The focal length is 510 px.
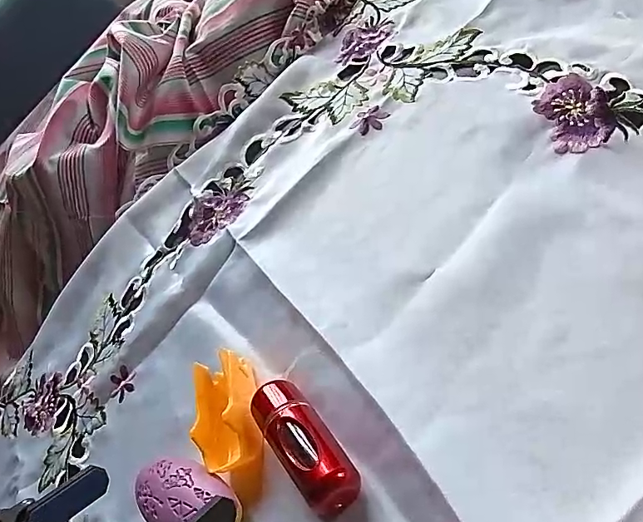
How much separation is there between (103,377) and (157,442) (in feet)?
0.321

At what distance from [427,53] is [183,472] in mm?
348

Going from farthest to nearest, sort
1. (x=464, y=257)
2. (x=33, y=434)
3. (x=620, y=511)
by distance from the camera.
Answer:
(x=33, y=434) > (x=464, y=257) > (x=620, y=511)

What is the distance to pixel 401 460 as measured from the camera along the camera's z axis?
0.657ft

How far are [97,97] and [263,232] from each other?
38.0 centimetres

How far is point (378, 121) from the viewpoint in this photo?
36.0 centimetres

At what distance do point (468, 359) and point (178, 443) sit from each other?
7.02 inches

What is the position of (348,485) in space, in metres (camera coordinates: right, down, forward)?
(0.013, 0.088, 0.190)

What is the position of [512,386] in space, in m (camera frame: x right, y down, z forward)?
(0.080, 0.046, 0.195)

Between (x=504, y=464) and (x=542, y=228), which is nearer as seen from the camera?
(x=504, y=464)

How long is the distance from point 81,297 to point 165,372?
192mm

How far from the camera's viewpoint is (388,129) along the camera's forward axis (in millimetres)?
349

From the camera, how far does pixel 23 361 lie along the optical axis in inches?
18.71

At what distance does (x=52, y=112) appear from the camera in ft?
1.843

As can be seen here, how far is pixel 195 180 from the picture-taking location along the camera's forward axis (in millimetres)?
458

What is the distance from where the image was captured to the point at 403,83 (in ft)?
1.220

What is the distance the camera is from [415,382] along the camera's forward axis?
0.221 meters

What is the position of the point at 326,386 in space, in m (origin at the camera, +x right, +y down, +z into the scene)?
(0.003, 0.061, 0.247)

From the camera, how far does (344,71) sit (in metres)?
0.426

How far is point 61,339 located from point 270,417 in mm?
323

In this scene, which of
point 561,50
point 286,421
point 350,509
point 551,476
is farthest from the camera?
point 561,50

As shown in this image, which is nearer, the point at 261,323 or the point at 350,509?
the point at 350,509

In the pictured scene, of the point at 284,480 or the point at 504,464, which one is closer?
the point at 504,464
